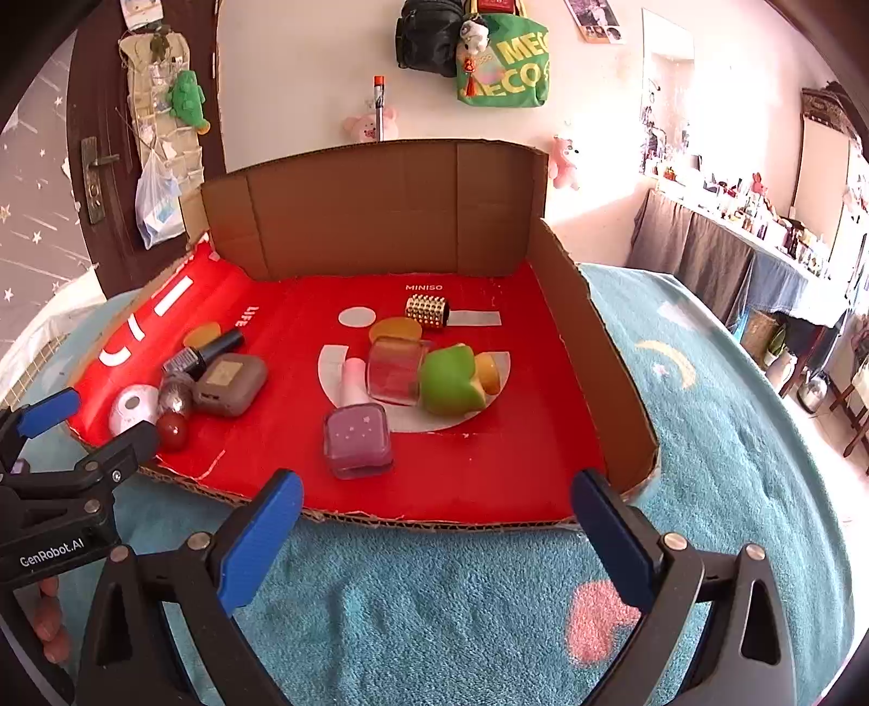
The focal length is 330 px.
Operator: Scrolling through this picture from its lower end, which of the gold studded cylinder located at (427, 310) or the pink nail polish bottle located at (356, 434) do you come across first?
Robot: The pink nail polish bottle.
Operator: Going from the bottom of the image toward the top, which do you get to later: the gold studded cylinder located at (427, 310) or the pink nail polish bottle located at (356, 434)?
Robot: The gold studded cylinder.
